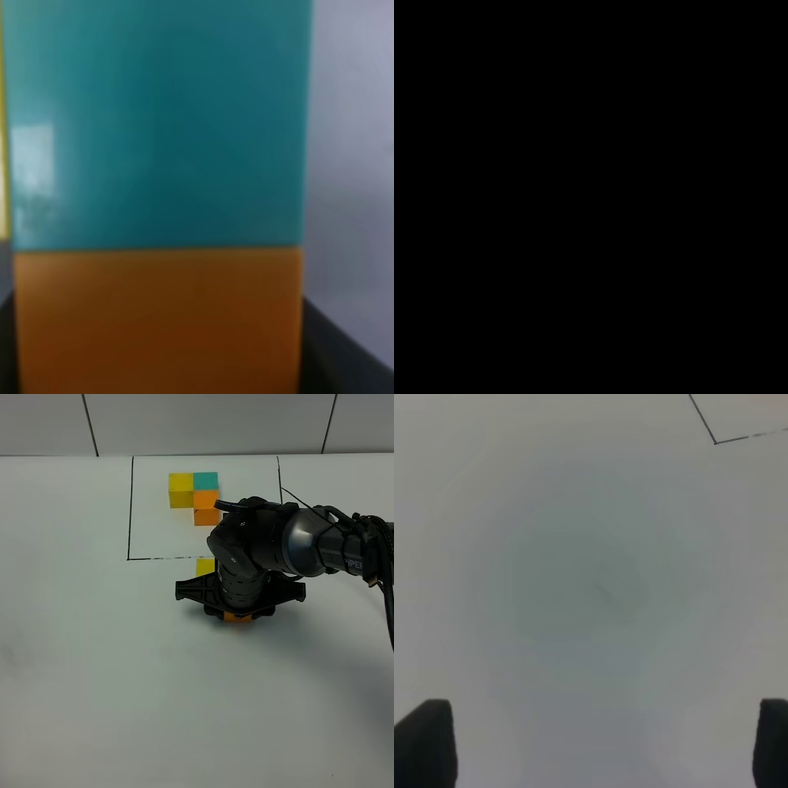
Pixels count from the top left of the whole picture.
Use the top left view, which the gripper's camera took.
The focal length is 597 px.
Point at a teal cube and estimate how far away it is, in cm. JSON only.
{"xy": [156, 95], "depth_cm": 8.8}
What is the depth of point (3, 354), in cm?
10.1
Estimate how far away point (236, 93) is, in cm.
8.8
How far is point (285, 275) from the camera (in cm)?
9.2
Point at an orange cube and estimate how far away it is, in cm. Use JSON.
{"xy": [156, 315], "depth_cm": 9.4}
